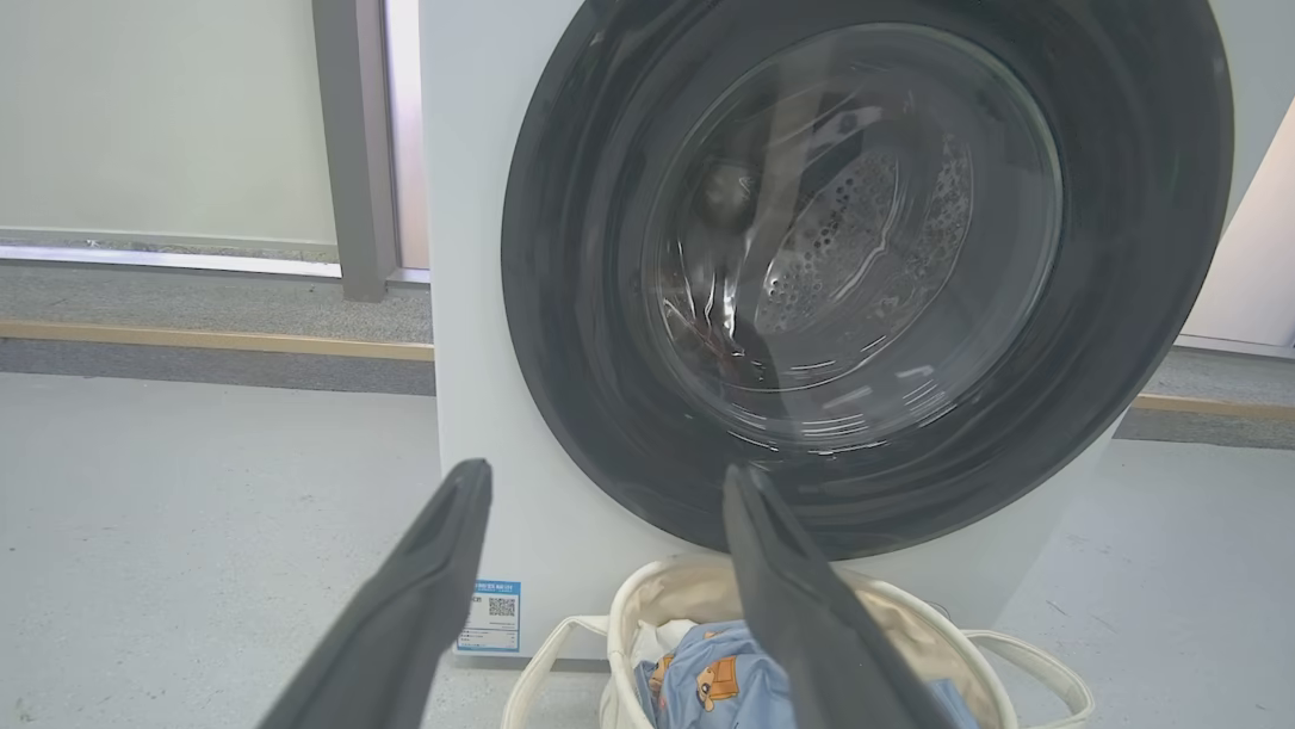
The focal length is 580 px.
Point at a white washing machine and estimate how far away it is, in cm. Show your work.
Position in the image: (830, 221)
Opposite edges: (434, 326), (1179, 326)
Apparent size = 1179 - 434 = 745 px
Actual size ≈ 51.1 cm
Distance = focal length · actual size / apparent size = 580 · 51.1 / 745 = 39.8 cm
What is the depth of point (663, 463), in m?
0.43
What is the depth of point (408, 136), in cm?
101.8
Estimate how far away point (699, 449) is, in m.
0.45
